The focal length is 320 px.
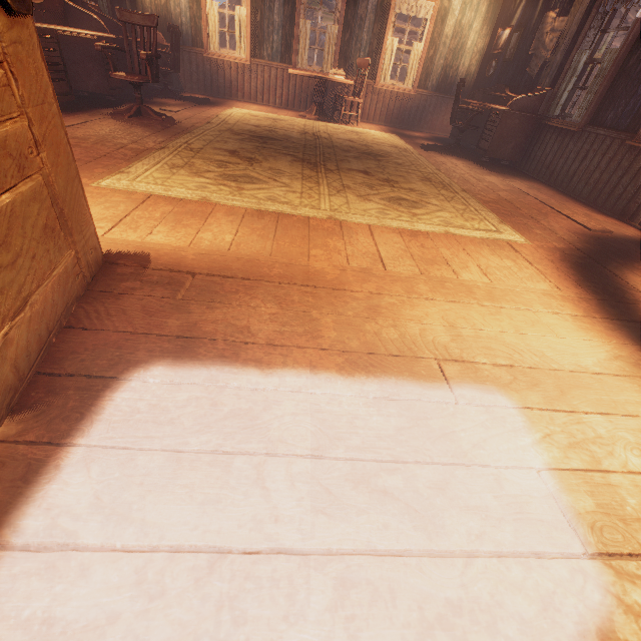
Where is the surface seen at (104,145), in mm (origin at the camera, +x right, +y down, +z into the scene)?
(-2199, -1781, 3266)

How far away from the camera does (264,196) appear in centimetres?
266

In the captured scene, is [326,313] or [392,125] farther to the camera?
[392,125]

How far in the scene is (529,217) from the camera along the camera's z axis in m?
3.47

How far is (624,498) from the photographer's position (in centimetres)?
104

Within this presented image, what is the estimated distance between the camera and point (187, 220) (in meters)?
2.17

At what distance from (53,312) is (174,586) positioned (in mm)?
1033

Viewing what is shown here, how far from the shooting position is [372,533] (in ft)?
2.78

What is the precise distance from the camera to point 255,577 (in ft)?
2.43

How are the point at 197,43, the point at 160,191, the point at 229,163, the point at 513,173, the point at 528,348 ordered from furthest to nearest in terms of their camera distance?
the point at 197,43 > the point at 513,173 > the point at 229,163 > the point at 160,191 > the point at 528,348

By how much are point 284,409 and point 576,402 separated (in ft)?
4.02

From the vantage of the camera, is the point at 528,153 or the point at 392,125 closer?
the point at 528,153

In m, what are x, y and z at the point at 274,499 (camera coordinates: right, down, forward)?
(-0.13, 0.49, 0.88)

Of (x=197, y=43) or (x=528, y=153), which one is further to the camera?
(x=197, y=43)

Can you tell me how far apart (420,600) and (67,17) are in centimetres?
771

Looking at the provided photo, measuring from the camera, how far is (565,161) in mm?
4879

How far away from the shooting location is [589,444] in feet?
3.89

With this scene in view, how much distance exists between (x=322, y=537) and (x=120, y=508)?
516 mm

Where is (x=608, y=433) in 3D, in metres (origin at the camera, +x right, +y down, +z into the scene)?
(1.12, 0.44, 1.24)

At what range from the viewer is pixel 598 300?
2131mm

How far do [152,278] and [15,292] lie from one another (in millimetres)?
625

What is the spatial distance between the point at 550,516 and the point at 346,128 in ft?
23.1

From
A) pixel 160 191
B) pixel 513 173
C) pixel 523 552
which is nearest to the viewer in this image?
pixel 523 552
